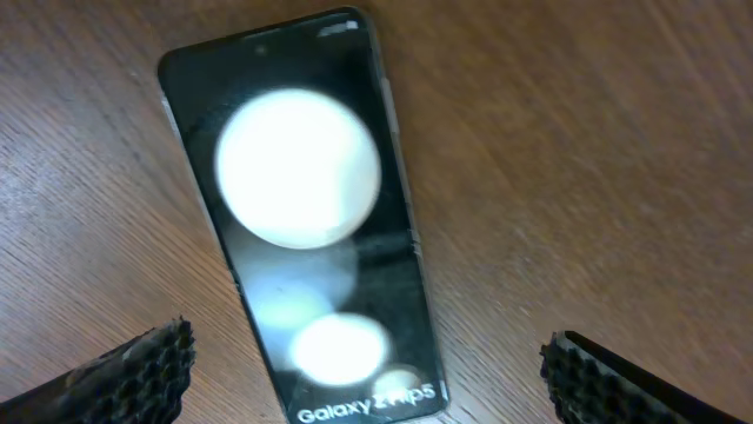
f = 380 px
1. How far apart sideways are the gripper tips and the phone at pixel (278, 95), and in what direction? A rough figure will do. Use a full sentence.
The horizontal offset in the image from the tool tip to the phone at pixel (278, 95) is 3 centimeters to the left.
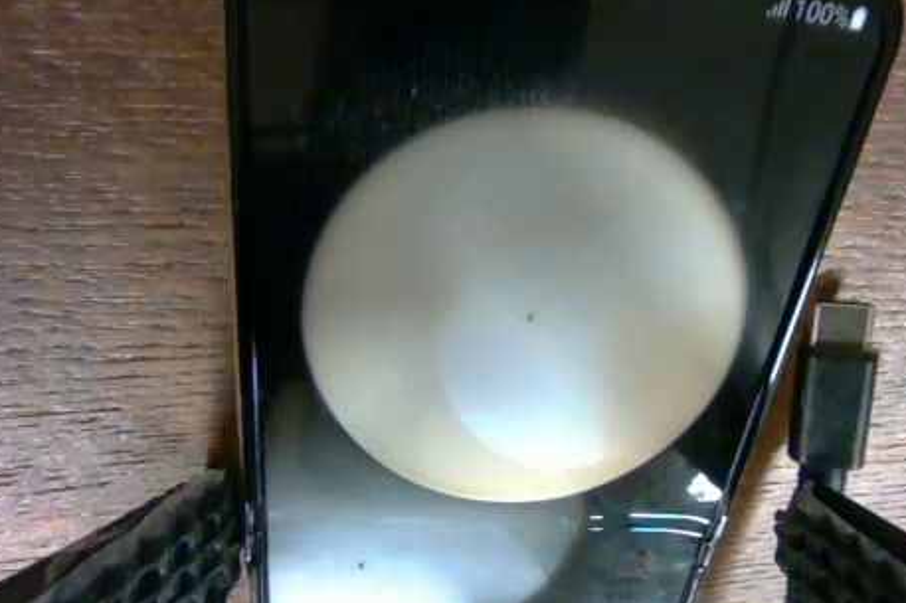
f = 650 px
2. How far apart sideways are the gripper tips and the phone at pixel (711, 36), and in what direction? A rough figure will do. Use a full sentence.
The horizontal offset in the image from the tool tip to the phone at pixel (711, 36) is 2 centimeters to the right.
